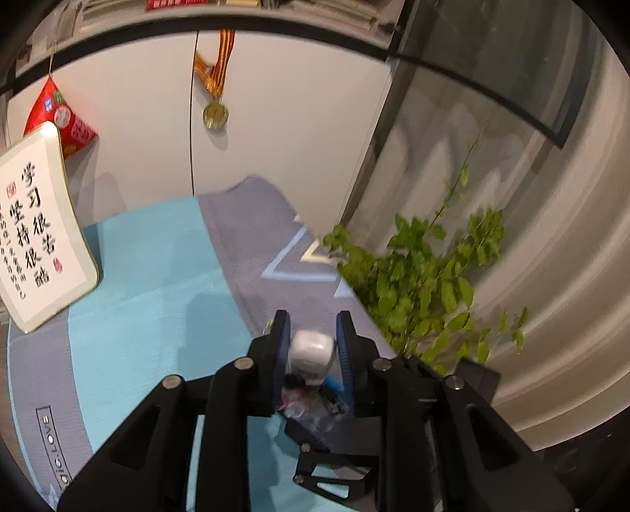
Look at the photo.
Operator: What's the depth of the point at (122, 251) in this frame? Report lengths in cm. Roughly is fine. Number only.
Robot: 28
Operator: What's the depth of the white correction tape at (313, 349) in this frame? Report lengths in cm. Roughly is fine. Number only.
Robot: 11
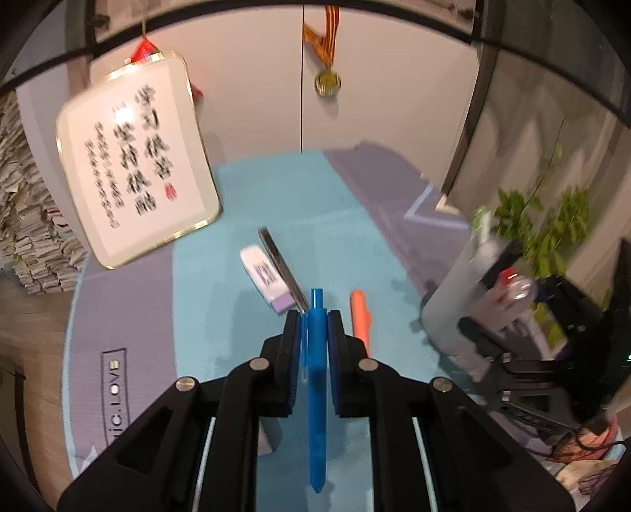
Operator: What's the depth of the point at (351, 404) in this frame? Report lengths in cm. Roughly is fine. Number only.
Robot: 7
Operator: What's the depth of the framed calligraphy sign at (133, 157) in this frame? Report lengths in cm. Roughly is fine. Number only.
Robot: 21
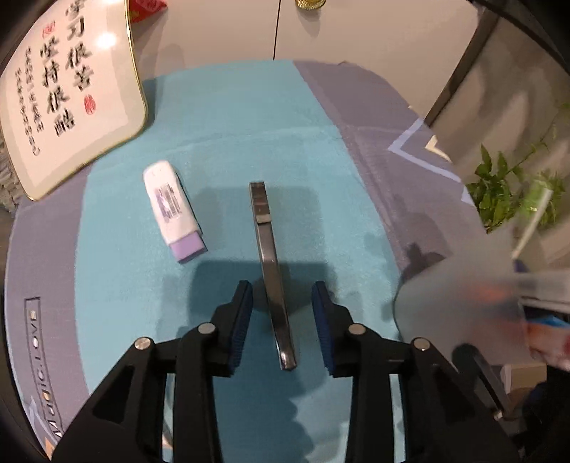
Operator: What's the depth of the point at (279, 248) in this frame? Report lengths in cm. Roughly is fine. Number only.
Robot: 14
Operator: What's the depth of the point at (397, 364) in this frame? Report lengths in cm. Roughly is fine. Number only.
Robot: 6
